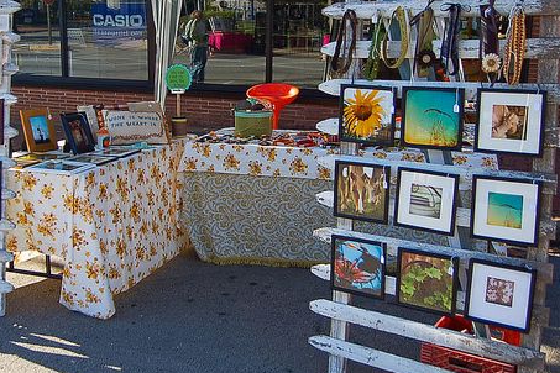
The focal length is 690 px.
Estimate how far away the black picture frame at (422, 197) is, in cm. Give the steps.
Endpoints: (427, 169), (421, 231)
Real span ≈ 28.0 cm
Span in the image = √((427 − 421)² + (231 − 169)²) = 62 px
Depth = focal length × real span / span in the image = 690 × 28.0 / 62 = 311.6 cm
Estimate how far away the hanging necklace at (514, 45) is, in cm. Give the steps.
Endpoints: (520, 6), (510, 84)
Real span ≈ 33.5 cm
Span in the image = √((520 − 510)² + (84 − 6)²) = 79 px
Depth = focal length × real span / span in the image = 690 × 33.5 / 79 = 292.6 cm
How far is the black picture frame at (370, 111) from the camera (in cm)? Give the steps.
Endpoints: (367, 85), (367, 144)
Real span ≈ 28.4 cm
Span in the image = 144 − 85 = 59 px
Depth = focal length × real span / span in the image = 690 × 28.4 / 59 = 332.1 cm
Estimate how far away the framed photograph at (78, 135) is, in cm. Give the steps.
Endpoints: (78, 111), (78, 154)
Real span ≈ 32.1 cm
Span in the image = 154 − 111 = 43 px
Depth = focal length × real span / span in the image = 690 × 32.1 / 43 = 515.1 cm
